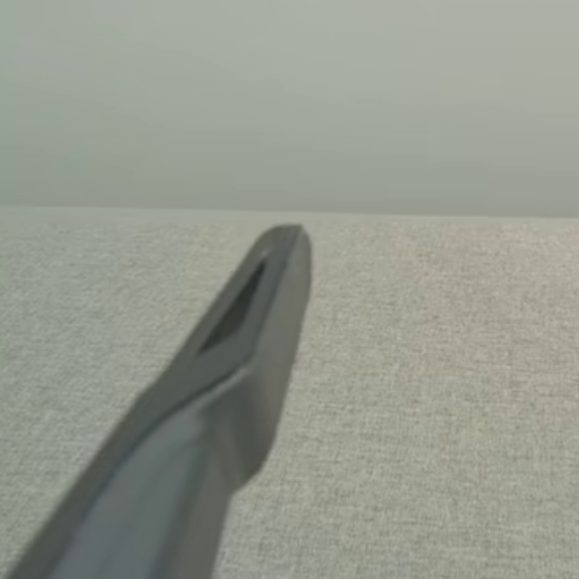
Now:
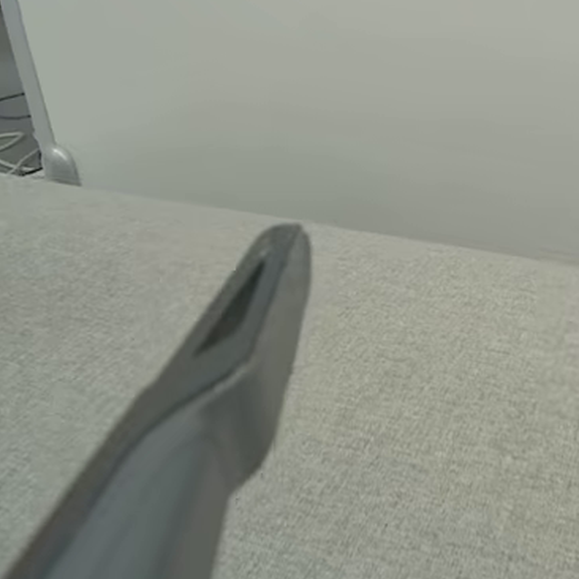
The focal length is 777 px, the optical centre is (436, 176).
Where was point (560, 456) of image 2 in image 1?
[319, 340]
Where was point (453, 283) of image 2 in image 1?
[240, 233]
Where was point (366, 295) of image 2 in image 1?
[166, 252]
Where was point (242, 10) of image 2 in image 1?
[30, 17]
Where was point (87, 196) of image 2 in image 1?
out of view
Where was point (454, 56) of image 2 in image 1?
[236, 41]
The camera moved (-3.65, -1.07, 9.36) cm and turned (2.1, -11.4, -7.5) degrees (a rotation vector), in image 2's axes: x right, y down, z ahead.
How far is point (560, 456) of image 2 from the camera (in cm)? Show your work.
In image 1: (319, 340)
Lens distortion: small
Without the rotation = (319, 340) rotated by (-2.1, 11.4, 7.5) degrees = (452, 361)
Disparity in x = 452 − 560 = -108 px
Pixels from centre = 452 − 436 = 16 px
Depth = (focal length × move right − pixels from centre × move ahead) ÷ disparity = (777 × (-3.65) − 16 × 9.36) ÷ (-108) = (-2836.05 − 149.76) ÷ (-108) = -2985.81 ÷ (-108) = 27.6 cm
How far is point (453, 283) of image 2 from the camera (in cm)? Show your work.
In image 1: (240, 233)
Lens distortion: small
Without the rotation = (240, 233) rotated by (-2.1, 11.4, 7.5) degrees = (390, 244)
Disparity in x = 390 − 453 = -63 px
Pixels from centre = 390 − 436 = -46 px
Depth = (focal length × move right − pixels from centre × move ahead) ÷ disparity = (777 × (-3.65) − (-46) × 9.36) ÷ (-63) = (-2836.05 − (-430.56)) ÷ (-63) = -2405.49 ÷ (-63) = 38.2 cm
